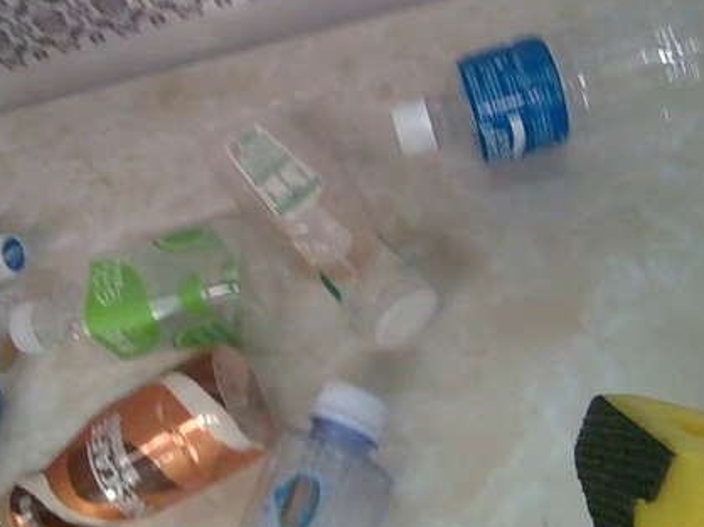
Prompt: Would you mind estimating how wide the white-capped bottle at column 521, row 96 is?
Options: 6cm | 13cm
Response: 6cm

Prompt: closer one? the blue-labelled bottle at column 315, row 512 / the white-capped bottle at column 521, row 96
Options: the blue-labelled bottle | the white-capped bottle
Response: the blue-labelled bottle

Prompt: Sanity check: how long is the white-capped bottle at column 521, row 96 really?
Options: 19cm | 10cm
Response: 19cm

